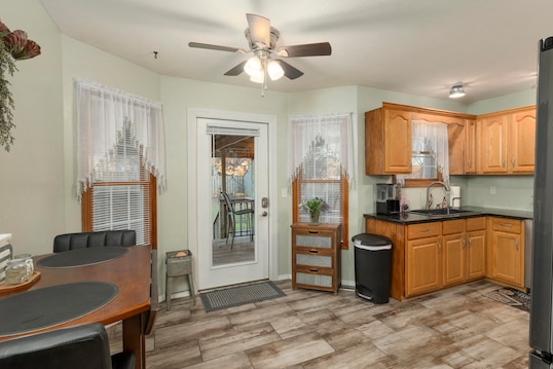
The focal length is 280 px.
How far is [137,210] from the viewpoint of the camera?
3045 mm

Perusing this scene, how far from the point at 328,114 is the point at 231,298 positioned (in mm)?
2558

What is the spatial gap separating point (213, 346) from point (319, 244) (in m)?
1.55

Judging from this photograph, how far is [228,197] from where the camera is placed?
12.1 ft

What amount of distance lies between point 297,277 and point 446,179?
8.44ft

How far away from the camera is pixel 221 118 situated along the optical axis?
3.51 meters

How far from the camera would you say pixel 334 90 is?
11.6 ft

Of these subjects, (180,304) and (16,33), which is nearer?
(16,33)

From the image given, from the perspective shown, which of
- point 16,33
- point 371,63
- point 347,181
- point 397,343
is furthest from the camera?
point 347,181

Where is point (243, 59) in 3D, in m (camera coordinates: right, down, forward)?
(-0.32, -1.25, 2.71)

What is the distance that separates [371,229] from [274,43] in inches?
98.2

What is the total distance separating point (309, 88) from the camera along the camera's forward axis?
3617 millimetres

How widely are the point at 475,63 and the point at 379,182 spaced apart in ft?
5.59

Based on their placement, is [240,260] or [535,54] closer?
[535,54]

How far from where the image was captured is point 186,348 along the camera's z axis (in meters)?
2.39

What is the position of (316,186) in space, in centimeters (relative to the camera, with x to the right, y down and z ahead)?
(55, 2, 372)

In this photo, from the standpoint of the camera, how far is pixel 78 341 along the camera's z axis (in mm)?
736

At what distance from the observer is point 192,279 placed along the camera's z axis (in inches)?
127

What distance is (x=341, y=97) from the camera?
3.53 meters

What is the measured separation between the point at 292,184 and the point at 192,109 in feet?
5.19

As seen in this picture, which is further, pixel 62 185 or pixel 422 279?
pixel 422 279

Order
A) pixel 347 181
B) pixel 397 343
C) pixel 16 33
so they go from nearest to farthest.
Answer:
pixel 16 33
pixel 397 343
pixel 347 181

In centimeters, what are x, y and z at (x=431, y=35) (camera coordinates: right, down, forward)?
(129, -124, 216)
